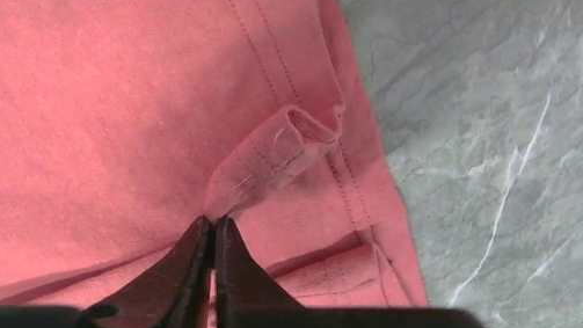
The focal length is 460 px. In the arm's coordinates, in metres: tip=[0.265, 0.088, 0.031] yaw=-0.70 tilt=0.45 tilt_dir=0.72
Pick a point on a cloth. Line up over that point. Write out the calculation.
Cloth: at (147, 71)
Spot straight below the gripper: (212, 205)
Gap right in the picture ≈ -0.019 m
Gap up in the picture ≈ 0.048 m
Picture right, in the arm's axes = (cos(yaw), sin(yaw)) = (cos(-0.70), sin(-0.70)) = (0.765, -0.644)
Picture up, in the arm's axes = (-sin(yaw), cos(yaw)) = (0.644, 0.765)
Move = gap right * picture right + gap up * picture up = -0.019 * (0.765, -0.644) + 0.048 * (0.644, 0.765) = (0.016, 0.049) m
Target = tip + move = (0.265, 0.088) + (0.016, 0.049) = (0.281, 0.137) m
Length of the move = sqrt(0.016^2 + 0.049^2) = 0.052 m
Already lined up (within 0.02 m)? 0.052 >= 0.02, so no
